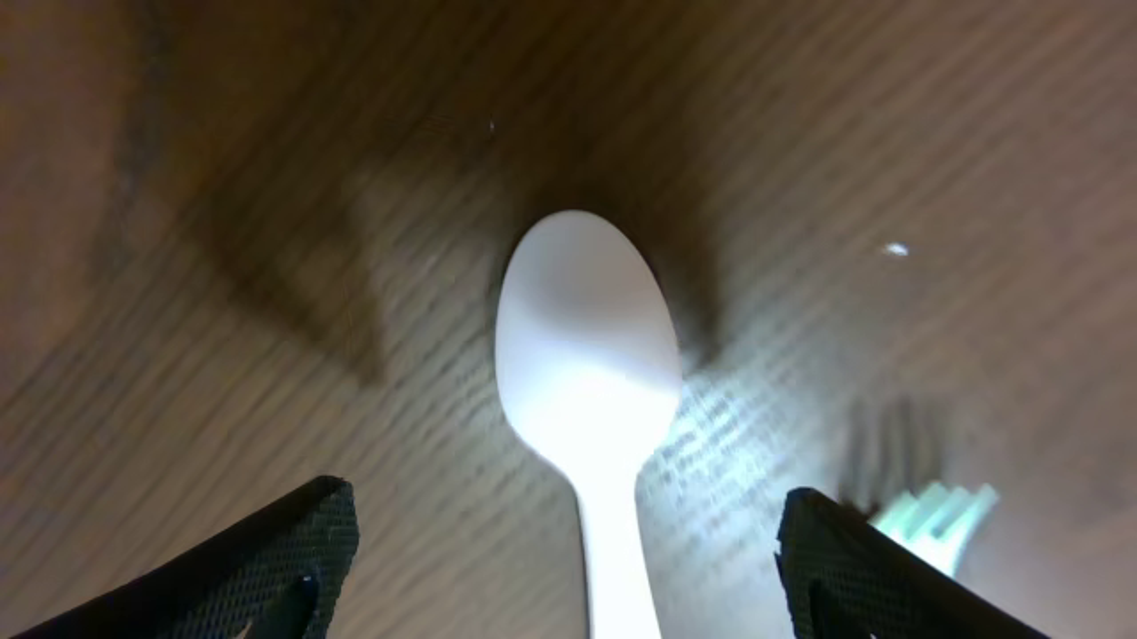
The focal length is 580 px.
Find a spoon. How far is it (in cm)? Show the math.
Location: (590, 375)
Endpoints: (512, 425), (668, 425)
Span in the image = 668 - 512 = 156 px
Actual span ≈ 3.1 cm
Distance from the camera = focal length · actual span / span in the image = 580 · 3.1 / 156 = 11.5 cm
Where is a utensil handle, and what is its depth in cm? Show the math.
Location: (622, 606)
Endpoints: (586, 569), (644, 561)
Span in the image = √((644 - 586)² + (569 - 561)²) = 59 px
Actual span ≈ 1.4 cm
Distance from the camera = focal length · actual span / span in the image = 580 · 1.4 / 59 = 13.8 cm
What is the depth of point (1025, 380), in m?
0.114
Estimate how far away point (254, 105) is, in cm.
9.1
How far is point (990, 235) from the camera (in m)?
0.101
